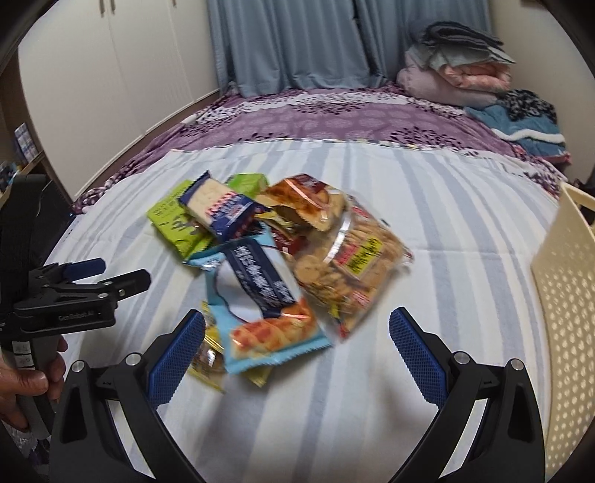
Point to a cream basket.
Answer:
[565,320]

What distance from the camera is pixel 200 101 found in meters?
1.06

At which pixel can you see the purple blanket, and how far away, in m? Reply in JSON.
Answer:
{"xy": [335, 115], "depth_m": 0.770}

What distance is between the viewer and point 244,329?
135 mm

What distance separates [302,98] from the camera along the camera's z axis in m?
1.00

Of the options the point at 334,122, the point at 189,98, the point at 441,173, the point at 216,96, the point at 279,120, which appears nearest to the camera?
the point at 441,173

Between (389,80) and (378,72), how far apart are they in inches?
4.55

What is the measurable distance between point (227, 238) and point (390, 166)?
0.954ft

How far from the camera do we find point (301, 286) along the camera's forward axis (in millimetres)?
172

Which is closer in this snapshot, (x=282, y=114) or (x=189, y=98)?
(x=282, y=114)

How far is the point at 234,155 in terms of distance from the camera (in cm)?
58.0

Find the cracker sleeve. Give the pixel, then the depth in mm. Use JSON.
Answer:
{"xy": [219, 208], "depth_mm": 203}

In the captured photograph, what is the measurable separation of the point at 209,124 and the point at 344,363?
1.11 metres

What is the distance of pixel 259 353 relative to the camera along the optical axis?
0.13m

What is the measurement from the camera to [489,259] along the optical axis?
0.587 feet

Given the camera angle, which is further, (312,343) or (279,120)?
(279,120)

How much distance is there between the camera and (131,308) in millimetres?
208

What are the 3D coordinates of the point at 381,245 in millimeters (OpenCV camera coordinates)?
(64, 0, 167)

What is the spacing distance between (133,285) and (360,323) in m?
0.18

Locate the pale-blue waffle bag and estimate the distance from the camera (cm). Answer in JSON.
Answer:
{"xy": [260, 308], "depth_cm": 15.2}

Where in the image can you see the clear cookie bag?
[350,268]

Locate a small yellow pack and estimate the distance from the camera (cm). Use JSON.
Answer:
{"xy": [208, 362], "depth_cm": 14.2}

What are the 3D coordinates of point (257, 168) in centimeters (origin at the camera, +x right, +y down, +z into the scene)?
(-7.0, -13.7, 39.2)
